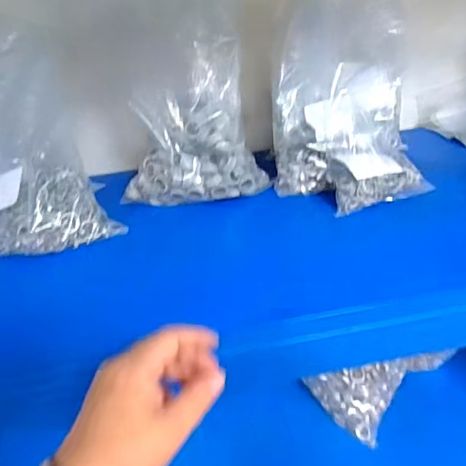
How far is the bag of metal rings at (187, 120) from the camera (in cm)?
58.3
